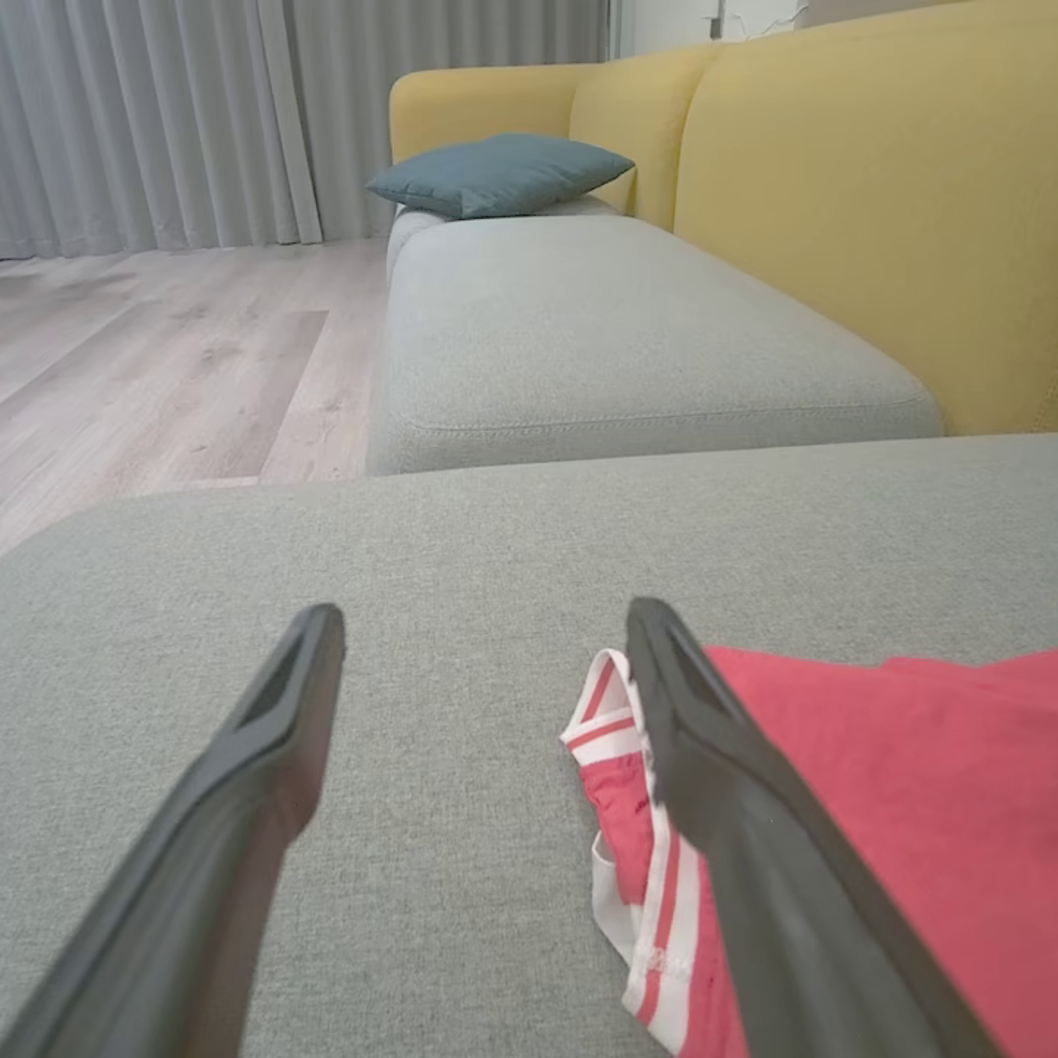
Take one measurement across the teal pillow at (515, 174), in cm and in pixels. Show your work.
Real size ≈ 65.7 cm
Opposite edges: (367, 184), (633, 167)
Size in the image = √((633 - 367)² + (184 - 167)²) = 267 px
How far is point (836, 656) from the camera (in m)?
0.30
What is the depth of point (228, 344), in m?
2.07
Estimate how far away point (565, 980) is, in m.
0.21
